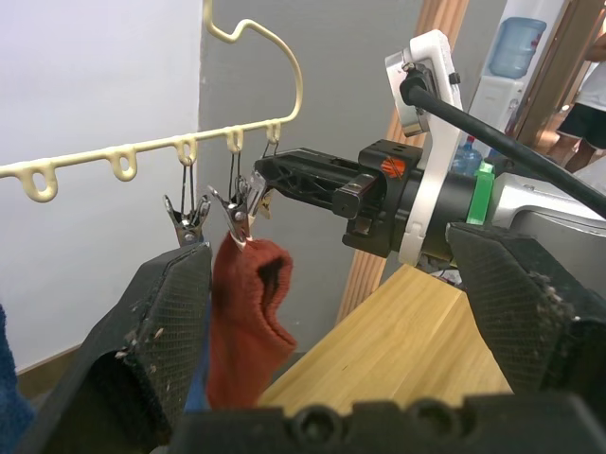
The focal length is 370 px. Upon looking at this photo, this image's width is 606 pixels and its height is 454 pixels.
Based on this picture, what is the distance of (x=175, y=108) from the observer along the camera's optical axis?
2.921 feet

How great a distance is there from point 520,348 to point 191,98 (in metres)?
0.956

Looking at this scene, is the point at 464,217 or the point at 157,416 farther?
the point at 464,217

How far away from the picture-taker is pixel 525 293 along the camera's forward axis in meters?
0.070

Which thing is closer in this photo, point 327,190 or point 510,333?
point 510,333

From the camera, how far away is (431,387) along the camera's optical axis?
1.330ft

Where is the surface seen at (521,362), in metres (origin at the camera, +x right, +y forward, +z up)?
(0.043, 0.073, -0.028)

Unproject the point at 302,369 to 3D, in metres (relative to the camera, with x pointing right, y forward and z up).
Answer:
(-0.001, 0.401, -0.158)

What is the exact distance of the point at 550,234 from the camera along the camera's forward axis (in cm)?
16.2

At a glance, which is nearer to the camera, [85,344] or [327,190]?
[85,344]

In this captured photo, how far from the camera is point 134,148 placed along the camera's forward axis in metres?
0.169

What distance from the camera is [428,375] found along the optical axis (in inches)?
16.53

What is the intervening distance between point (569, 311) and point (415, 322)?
0.466m

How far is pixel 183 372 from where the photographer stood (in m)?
0.078

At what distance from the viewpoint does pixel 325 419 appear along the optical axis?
5.4 cm

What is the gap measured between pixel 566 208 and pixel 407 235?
0.231 feet

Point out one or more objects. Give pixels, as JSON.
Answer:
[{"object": "rust-red sock", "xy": [248, 323]}]
